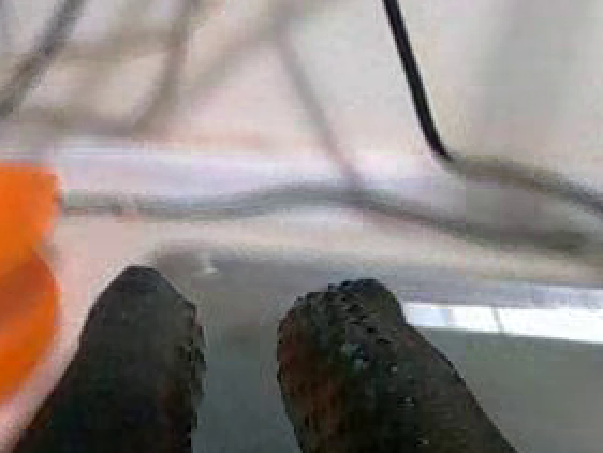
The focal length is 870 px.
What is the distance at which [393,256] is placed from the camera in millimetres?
462

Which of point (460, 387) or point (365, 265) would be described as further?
point (365, 265)

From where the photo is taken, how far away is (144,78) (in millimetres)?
510

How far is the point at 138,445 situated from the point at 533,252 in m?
0.425

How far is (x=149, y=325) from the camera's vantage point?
0.087 meters

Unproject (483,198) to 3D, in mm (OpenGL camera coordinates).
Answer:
(98, 15, -488)

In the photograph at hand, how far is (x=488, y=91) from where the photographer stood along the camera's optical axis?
1.580ft

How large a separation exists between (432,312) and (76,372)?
0.350 metres

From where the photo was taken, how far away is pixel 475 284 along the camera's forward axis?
0.432 meters

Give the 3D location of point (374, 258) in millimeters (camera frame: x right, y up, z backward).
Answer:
(37, -17, -458)

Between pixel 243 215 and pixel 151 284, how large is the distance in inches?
16.04

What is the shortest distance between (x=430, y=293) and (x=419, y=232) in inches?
2.71

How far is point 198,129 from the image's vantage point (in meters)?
0.519

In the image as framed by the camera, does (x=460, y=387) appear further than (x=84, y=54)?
No

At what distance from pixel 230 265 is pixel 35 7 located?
202 mm

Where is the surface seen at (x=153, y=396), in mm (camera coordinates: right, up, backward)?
(-13, -15, -74)

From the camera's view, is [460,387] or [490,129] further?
[490,129]

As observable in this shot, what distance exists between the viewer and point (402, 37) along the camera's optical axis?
38.8 cm

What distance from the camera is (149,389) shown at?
0.075 metres

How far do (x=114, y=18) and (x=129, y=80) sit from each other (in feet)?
0.123

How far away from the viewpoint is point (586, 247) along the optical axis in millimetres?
474
